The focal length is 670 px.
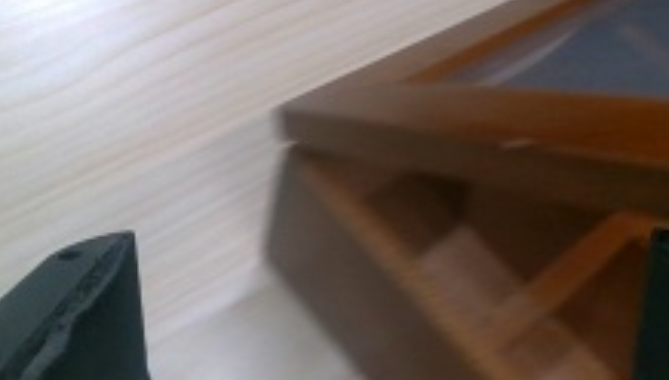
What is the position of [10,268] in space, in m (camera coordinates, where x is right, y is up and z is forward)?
(-0.093, -0.023, 0.187)

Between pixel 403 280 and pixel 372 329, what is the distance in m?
0.024

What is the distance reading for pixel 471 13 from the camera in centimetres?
29.8

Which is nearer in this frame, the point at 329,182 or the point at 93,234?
the point at 329,182

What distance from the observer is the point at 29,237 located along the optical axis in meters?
0.194

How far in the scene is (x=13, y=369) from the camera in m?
0.058

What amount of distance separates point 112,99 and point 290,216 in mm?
86

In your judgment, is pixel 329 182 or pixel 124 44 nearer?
pixel 329 182

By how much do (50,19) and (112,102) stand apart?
0.046 meters

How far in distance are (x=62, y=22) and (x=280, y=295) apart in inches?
5.29

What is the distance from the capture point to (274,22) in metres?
0.269

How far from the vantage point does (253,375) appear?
0.183 metres

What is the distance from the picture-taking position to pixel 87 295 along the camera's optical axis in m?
0.072

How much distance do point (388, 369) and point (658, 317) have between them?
9.4cm

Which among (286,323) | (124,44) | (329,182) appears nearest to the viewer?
(329,182)

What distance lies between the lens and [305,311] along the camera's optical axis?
0.198m

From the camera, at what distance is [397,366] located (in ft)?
0.567

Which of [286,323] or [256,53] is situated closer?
[286,323]

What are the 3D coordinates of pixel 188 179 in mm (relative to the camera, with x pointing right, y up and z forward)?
(-48, 3, 217)

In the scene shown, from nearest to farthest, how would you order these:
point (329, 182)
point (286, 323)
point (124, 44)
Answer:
point (329, 182), point (286, 323), point (124, 44)

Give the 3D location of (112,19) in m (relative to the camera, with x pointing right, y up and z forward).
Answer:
(-0.084, 0.064, 0.253)

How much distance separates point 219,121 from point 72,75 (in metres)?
0.054

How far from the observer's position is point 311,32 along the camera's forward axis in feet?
0.888
